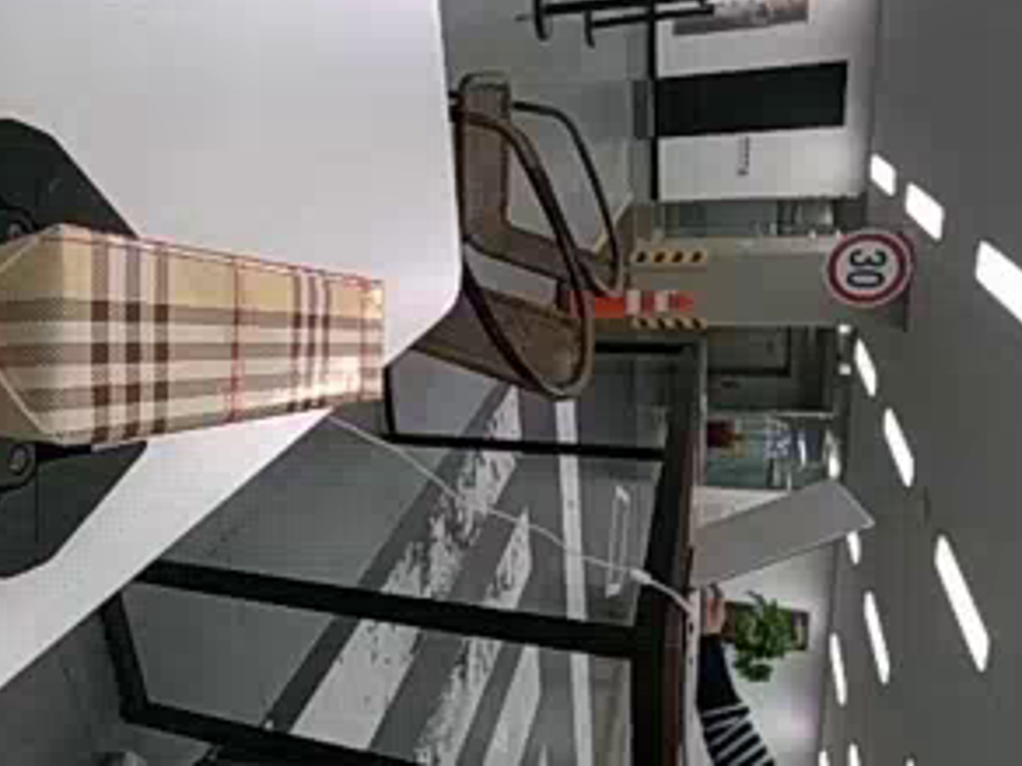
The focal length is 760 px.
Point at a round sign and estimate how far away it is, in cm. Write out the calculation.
Position in the image: (869, 271)
Edge pixels: (827, 269), (911, 269)
Size in pixels = 911 - 827 = 84 px
True size ≈ 45.5 cm
Depth = focal length * true size / size in pixels = 760 * 45.5 / 84 = 411.7 cm
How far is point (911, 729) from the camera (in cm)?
651.5
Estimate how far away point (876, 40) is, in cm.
870.1
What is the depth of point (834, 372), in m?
10.610
